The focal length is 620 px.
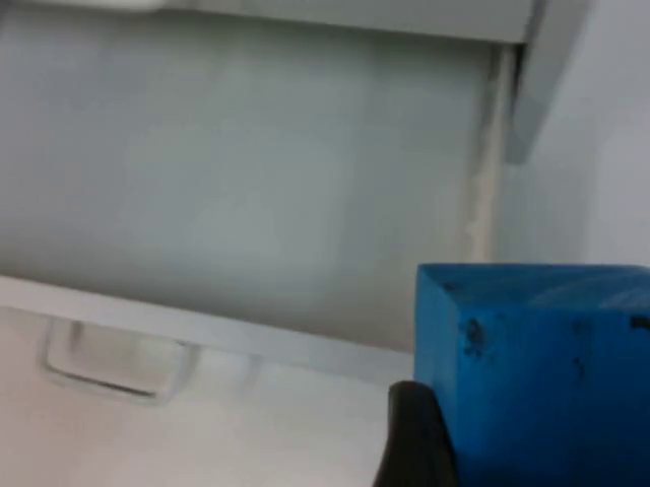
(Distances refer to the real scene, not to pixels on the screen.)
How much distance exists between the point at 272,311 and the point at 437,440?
23.4 cm

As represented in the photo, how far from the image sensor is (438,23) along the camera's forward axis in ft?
0.784

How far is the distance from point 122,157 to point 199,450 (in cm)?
17.4

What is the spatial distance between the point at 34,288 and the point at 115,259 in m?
0.072

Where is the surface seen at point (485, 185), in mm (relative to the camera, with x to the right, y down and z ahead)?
(87, -41, 333)

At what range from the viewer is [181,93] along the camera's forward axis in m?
0.348

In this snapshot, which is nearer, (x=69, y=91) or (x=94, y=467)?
(x=94, y=467)

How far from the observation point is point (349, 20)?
0.246 metres

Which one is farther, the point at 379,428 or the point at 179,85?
the point at 179,85

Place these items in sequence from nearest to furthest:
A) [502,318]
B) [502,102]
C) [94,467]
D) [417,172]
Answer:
1. [502,318]
2. [502,102]
3. [94,467]
4. [417,172]

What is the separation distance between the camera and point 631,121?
0.335m

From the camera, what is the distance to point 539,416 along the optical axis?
0.093 m

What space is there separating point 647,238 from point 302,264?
0.175 metres

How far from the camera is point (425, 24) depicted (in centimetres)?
24.1

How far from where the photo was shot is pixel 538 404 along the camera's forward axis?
0.093 m

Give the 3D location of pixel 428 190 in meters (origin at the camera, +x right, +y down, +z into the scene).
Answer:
(0.056, -0.039, 0.335)

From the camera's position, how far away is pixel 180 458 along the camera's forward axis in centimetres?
30.5

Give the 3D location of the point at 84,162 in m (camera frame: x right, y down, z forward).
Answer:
(-0.139, -0.058, 0.364)

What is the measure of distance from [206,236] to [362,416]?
12.8 cm

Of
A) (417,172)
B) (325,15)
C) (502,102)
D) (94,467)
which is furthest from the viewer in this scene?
(417,172)

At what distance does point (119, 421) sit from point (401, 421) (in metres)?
0.250

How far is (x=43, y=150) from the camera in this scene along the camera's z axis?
1.211 ft

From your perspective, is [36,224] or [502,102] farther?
[36,224]
